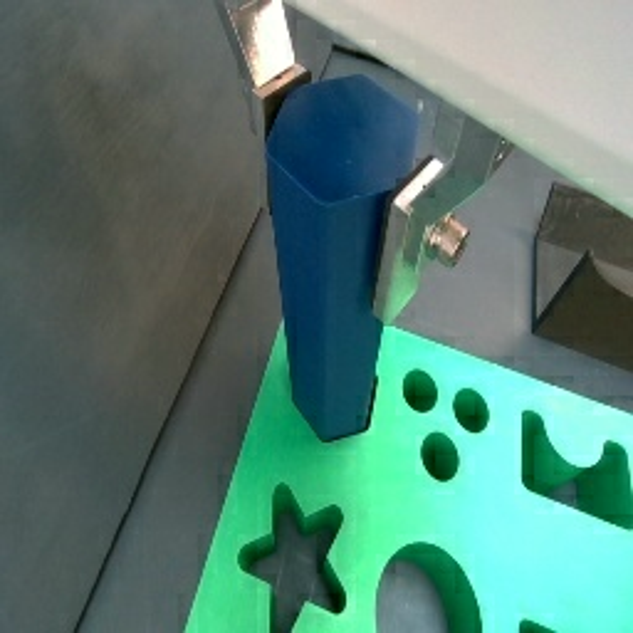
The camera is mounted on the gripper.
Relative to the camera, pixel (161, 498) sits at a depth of 25.2 centimetres.
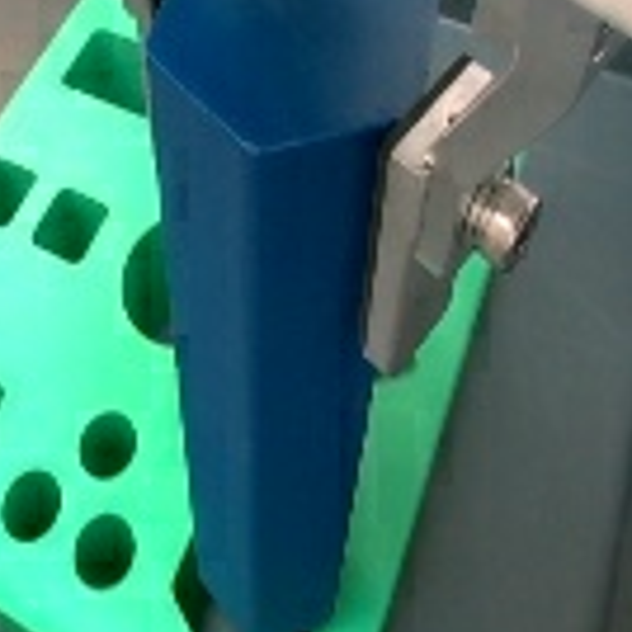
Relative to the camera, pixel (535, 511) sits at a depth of 30.9 centimetres.
